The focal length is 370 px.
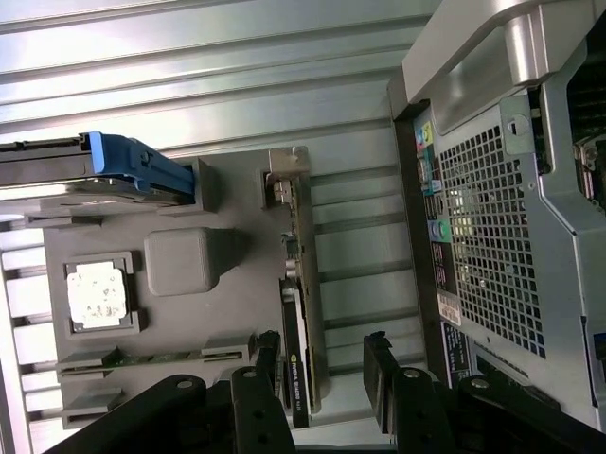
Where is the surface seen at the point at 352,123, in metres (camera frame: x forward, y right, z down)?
(0.306, 0.042, -0.089)

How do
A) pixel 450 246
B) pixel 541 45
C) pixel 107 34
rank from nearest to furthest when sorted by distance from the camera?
pixel 541 45 < pixel 450 246 < pixel 107 34

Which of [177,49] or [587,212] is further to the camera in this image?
[177,49]

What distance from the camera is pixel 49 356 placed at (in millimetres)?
309

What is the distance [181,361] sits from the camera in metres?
0.284

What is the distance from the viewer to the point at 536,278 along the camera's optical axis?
167 mm

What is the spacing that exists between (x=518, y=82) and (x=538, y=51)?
0.49 inches

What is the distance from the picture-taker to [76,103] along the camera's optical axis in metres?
0.308

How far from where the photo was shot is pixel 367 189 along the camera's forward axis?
0.307m

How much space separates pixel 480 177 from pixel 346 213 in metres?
0.123

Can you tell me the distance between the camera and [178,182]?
0.767 feet

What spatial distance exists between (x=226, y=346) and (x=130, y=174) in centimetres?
16.6

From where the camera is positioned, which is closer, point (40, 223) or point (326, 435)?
point (40, 223)

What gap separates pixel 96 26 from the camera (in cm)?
30.6

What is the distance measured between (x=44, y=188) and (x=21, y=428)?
27.3 cm

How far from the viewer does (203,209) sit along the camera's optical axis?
10.35 inches

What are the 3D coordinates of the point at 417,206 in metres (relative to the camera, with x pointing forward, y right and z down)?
(0.290, 0.090, -0.019)

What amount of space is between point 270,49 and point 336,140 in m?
0.093

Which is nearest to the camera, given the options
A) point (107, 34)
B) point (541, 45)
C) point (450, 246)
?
point (541, 45)

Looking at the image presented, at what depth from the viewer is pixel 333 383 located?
12.23 inches

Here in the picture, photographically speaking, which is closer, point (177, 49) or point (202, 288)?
point (202, 288)

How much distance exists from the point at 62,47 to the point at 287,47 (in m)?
0.187

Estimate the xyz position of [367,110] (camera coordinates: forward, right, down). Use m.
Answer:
(0.306, 0.054, -0.100)
